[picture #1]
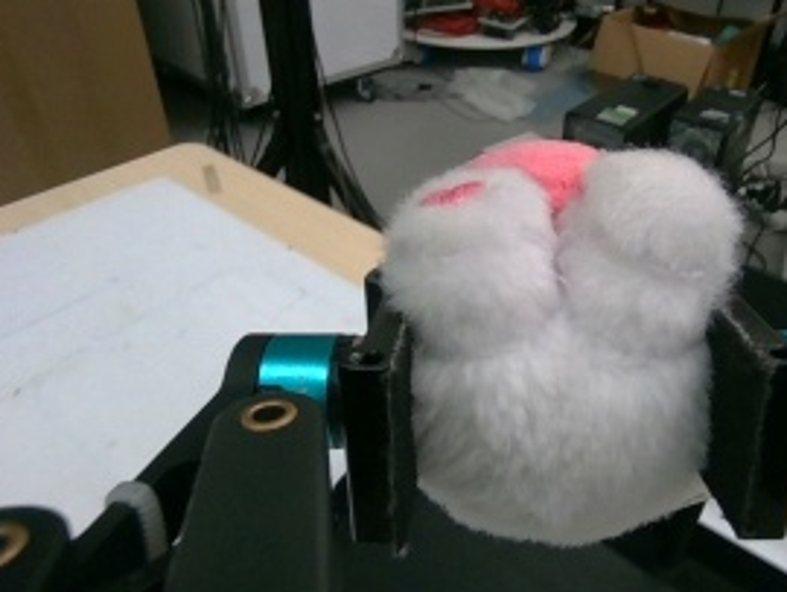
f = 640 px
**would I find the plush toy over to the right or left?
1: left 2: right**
2: right

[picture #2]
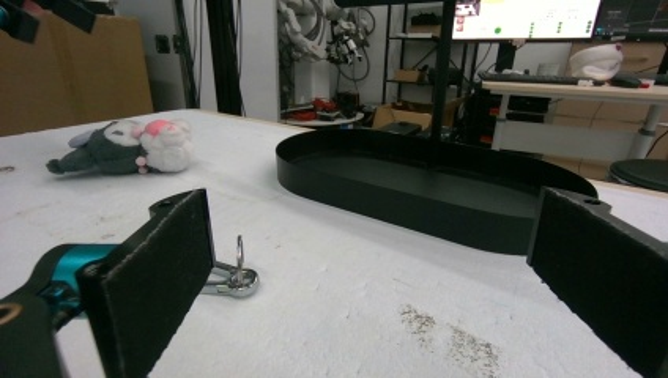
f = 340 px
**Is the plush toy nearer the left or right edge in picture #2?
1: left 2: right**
1: left

